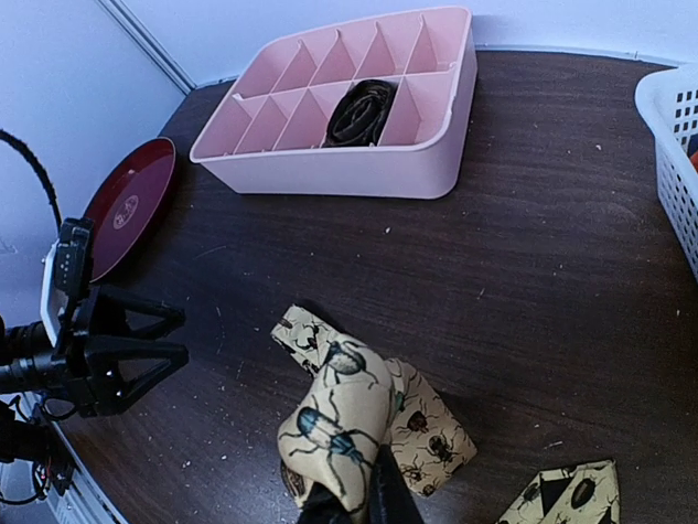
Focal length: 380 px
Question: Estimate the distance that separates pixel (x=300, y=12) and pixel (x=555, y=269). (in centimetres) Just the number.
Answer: 52.4

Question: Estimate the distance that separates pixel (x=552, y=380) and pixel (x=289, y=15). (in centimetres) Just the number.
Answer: 61.2

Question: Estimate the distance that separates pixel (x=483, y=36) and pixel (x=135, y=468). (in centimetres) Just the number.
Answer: 70.2

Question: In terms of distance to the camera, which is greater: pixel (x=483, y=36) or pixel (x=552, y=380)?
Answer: pixel (x=483, y=36)

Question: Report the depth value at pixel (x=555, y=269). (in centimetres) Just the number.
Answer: 26.8

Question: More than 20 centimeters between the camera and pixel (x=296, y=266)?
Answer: Yes

